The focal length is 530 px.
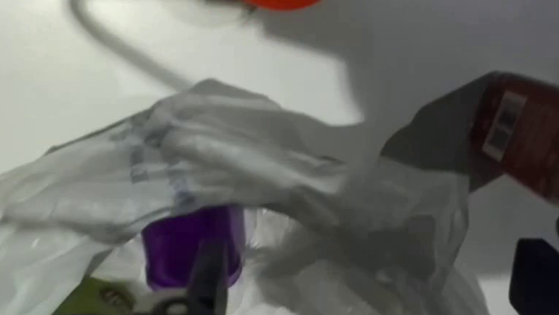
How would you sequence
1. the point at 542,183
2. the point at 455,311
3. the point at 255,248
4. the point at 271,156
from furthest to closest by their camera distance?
the point at 255,248, the point at 455,311, the point at 542,183, the point at 271,156

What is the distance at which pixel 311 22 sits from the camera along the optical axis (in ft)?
0.807

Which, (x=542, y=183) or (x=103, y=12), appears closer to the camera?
(x=542, y=183)

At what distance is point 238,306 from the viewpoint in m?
0.271

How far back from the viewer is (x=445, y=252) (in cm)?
19.2

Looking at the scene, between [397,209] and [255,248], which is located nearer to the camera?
[397,209]

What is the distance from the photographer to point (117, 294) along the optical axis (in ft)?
0.857

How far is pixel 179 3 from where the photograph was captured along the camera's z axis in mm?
237

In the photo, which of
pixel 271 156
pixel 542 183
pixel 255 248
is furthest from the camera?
pixel 255 248

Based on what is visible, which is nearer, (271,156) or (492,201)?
(271,156)

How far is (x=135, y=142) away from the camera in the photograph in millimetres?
184

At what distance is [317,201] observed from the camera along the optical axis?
0.193m

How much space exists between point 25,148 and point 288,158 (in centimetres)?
13.6

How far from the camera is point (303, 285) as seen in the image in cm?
25.8

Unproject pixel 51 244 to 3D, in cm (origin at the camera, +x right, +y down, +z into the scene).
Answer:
(-8.6, 3.3, 19.9)

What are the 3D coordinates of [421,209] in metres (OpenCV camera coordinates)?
(0.051, 0.019, 0.191)

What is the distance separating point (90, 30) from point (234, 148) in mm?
99

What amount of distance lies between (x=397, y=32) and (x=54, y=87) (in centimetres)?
16.0

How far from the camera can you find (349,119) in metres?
0.264

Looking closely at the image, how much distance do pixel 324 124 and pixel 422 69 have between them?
0.053m

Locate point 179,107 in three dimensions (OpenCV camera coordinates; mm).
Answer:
(-36, -18, 190)
